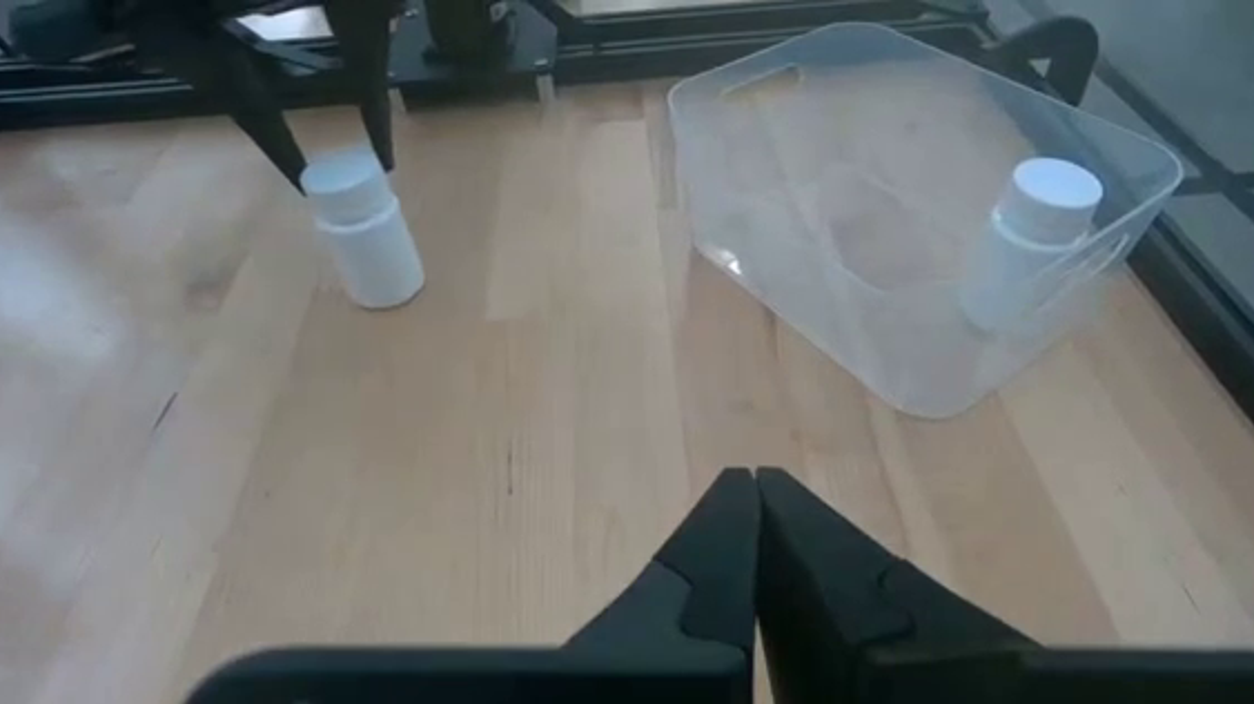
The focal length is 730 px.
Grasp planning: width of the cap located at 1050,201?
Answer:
3.6 centimeters
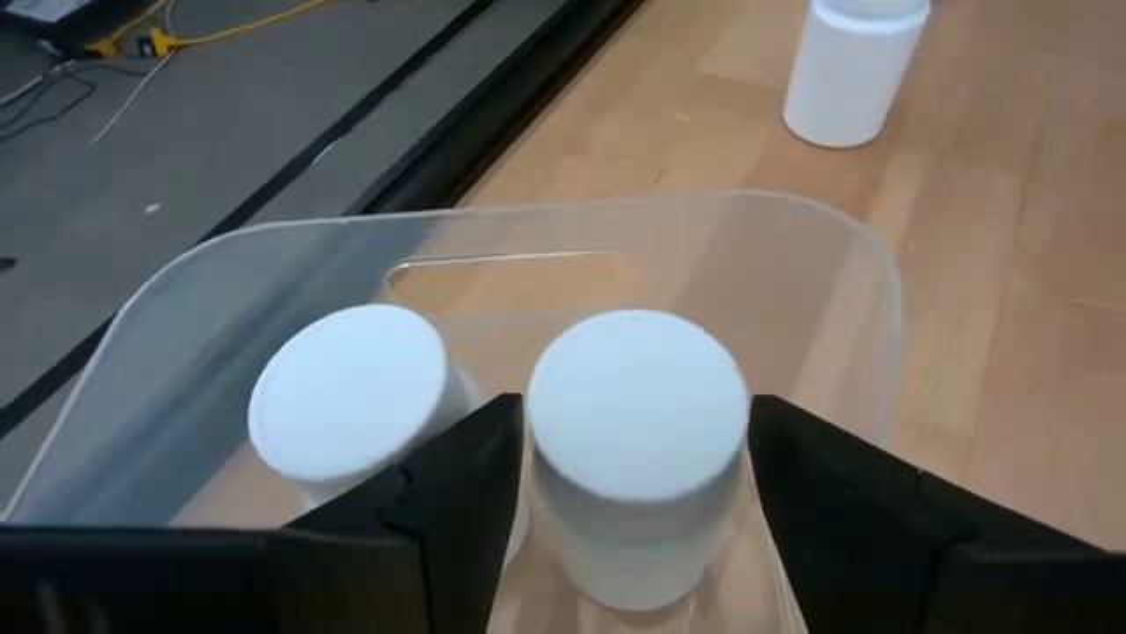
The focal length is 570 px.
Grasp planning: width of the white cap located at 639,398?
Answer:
3.6 centimeters
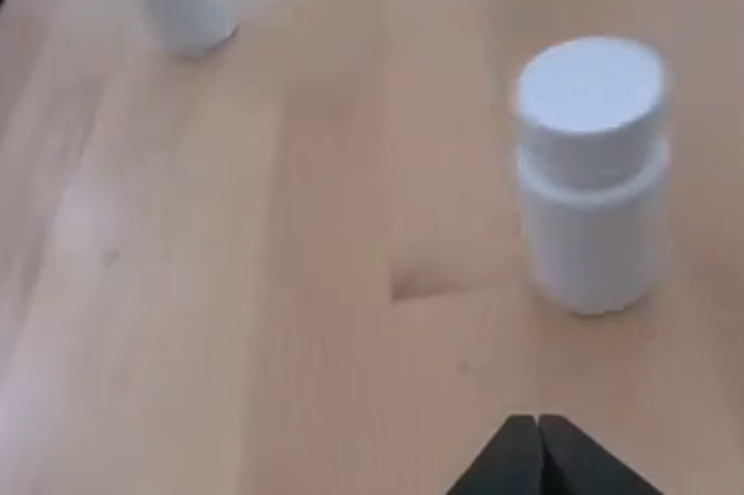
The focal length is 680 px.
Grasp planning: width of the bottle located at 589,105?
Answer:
3.8 centimeters
